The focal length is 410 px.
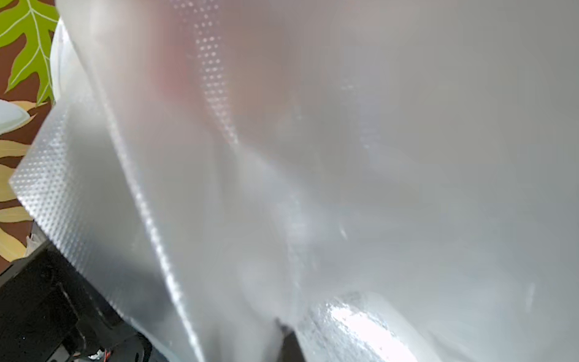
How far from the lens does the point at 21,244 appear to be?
0.704 metres

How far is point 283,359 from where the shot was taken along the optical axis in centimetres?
8.9

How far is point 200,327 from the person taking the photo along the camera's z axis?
2.76 inches

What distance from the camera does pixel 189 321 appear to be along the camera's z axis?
0.066 meters

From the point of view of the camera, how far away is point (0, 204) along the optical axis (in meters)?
0.655
